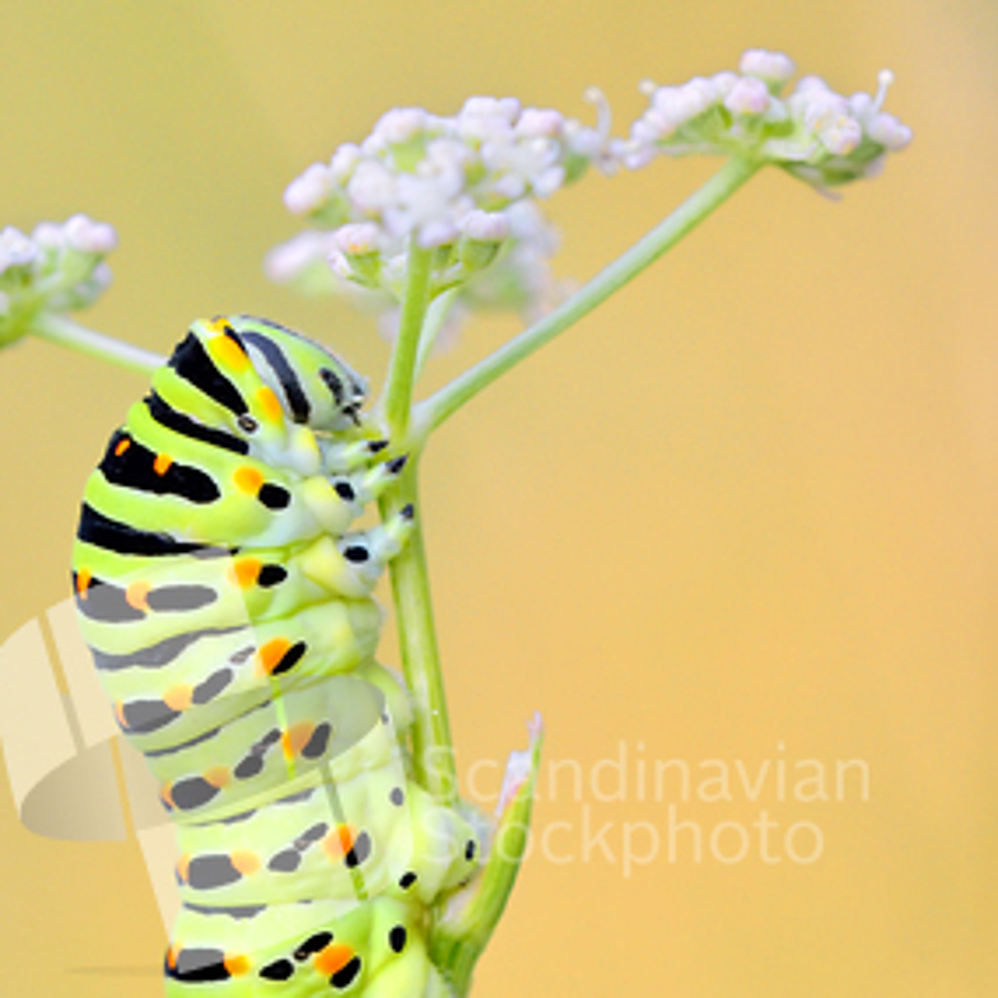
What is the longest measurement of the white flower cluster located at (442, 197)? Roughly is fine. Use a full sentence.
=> Based on the photo, the length of the white flower cluster located at (442, 197) is estimated at 12 mm.
